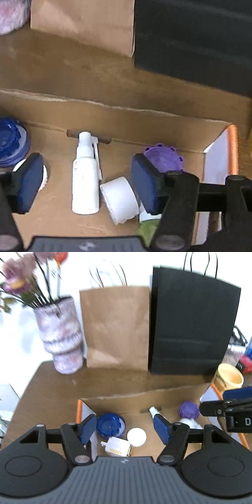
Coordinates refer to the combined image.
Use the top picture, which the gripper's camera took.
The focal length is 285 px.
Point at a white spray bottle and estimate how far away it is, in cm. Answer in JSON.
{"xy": [86, 174], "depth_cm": 29.5}
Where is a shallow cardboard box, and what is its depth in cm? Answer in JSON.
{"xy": [126, 113], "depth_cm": 29.9}
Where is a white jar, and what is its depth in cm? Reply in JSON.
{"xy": [120, 199], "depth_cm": 26.0}
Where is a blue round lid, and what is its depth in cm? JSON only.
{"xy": [4, 142], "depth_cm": 33.6}
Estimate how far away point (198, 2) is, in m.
0.308
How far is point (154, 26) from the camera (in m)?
0.361
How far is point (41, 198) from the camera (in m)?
0.308
